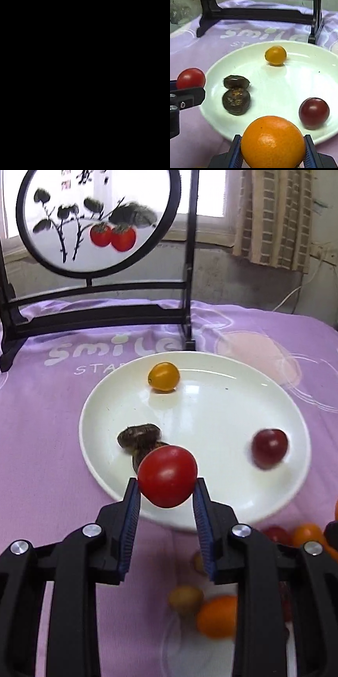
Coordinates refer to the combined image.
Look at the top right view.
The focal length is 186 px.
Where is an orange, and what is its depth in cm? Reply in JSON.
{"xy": [272, 146], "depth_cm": 9.8}
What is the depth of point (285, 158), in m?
0.098
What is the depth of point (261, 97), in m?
0.305
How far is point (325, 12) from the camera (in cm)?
54.2
